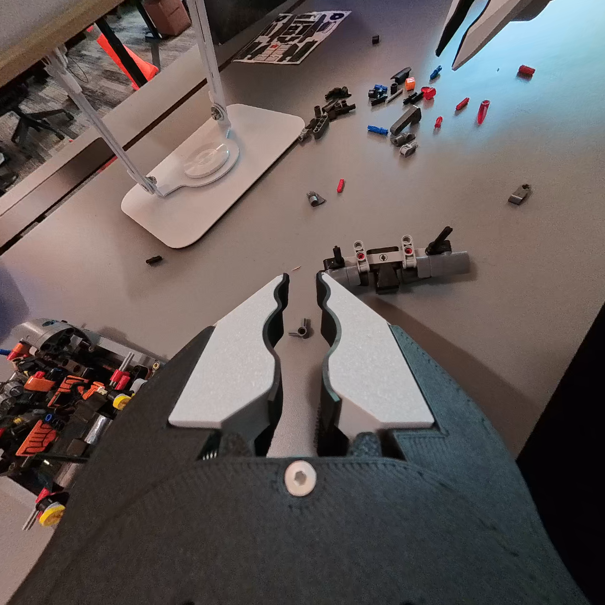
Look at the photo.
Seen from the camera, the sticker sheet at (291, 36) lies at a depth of 44 centimetres.
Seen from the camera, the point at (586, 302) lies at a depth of 16 centimetres.
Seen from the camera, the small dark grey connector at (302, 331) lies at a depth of 19 centimetres.
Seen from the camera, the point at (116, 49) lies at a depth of 140 centimetres.
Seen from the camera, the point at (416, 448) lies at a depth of 6 centimetres.
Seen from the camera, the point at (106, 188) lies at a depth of 37 centimetres.
